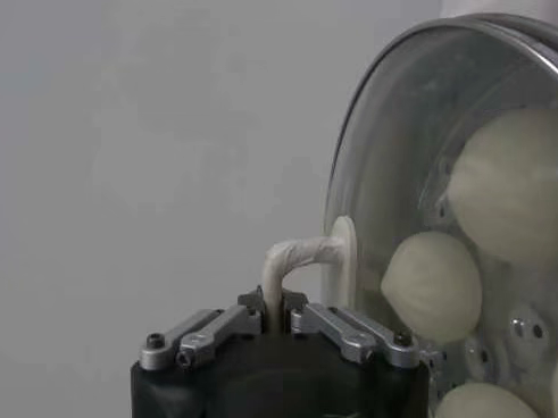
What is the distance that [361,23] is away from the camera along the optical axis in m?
0.49

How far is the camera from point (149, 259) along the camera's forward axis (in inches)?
18.80

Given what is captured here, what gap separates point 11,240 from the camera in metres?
0.45

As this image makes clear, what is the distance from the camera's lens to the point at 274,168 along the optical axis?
0.49 metres

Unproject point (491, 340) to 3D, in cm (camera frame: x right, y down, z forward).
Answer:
(12.9, 8.0, 23.6)

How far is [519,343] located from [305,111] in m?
0.36

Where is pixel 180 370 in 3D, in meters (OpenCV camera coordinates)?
(-0.040, 0.066, 0.148)

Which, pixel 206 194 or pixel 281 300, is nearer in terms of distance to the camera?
pixel 281 300

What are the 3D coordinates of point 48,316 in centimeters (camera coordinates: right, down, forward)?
(-30.2, 14.0, 46.2)

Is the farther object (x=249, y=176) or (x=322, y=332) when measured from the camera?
(x=249, y=176)

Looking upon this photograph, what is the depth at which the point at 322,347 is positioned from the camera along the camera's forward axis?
6.61 inches

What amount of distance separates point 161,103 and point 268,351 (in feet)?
1.28

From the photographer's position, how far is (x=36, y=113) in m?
0.44

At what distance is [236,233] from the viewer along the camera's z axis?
49.3 centimetres

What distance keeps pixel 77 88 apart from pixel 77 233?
0.604 feet

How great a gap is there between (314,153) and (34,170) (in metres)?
0.36

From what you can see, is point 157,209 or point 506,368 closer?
point 506,368

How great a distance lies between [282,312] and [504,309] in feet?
0.42

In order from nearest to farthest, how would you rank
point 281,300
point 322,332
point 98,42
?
point 322,332 → point 281,300 → point 98,42

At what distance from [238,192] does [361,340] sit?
1.147 ft

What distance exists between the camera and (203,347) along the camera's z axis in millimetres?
153

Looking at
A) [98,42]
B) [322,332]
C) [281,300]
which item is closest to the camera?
[322,332]

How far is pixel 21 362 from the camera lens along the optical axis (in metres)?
0.46
